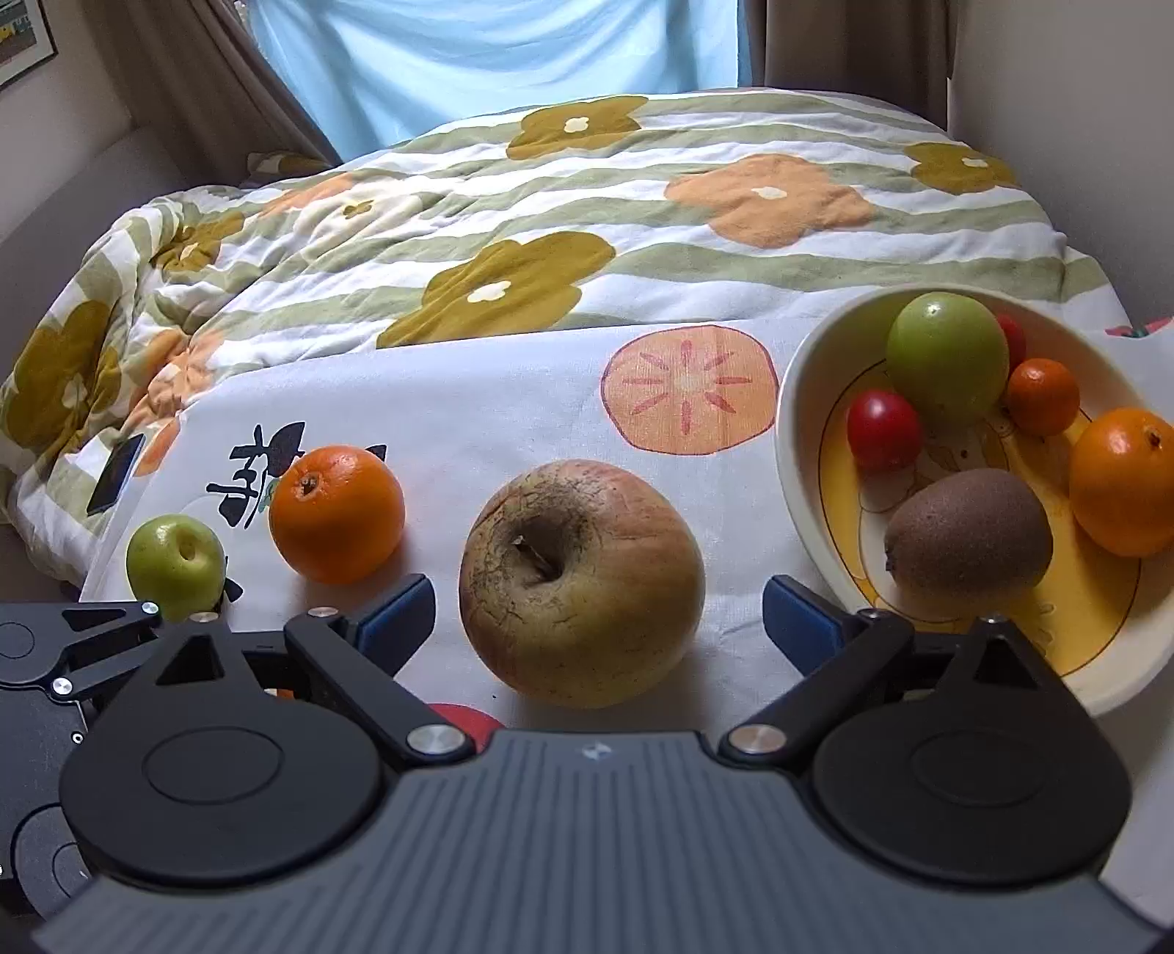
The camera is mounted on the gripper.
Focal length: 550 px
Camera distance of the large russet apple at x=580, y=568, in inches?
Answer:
5.3 inches
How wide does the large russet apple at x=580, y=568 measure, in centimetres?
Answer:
6.8 centimetres
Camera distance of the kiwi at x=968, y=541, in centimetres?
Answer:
13.7 centimetres
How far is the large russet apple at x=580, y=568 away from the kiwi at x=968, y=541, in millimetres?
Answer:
118 millimetres
